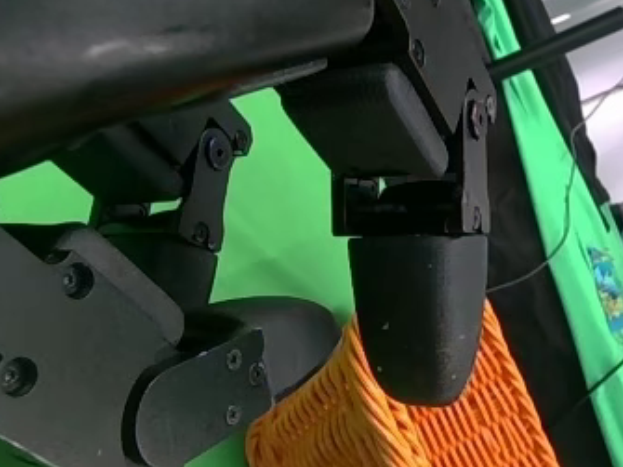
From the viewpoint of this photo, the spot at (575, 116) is 115.0 centimetres away.
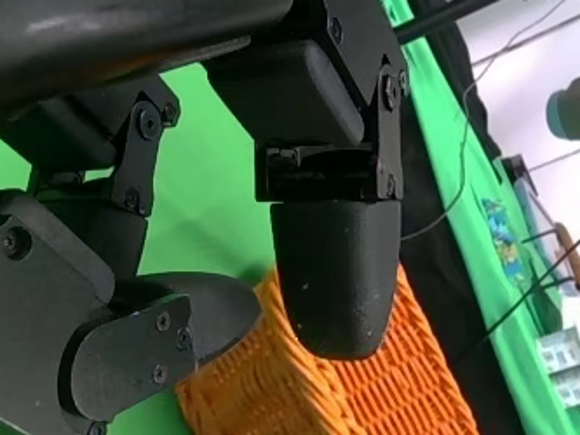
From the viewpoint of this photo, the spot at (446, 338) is 92.6 centimetres away.
